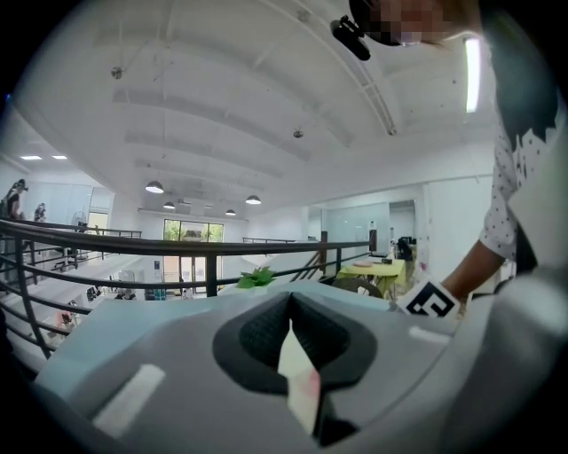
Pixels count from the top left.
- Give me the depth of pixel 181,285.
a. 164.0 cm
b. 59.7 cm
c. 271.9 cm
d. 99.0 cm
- b.
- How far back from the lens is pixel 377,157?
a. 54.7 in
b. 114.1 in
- b.
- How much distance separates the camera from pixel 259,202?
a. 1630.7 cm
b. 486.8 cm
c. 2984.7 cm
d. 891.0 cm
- b.
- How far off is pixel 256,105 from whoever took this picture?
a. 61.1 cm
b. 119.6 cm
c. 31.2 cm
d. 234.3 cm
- d.
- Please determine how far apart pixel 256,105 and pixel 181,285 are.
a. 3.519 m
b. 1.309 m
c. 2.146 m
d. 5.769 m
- a.
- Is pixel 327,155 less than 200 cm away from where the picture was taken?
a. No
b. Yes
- a.
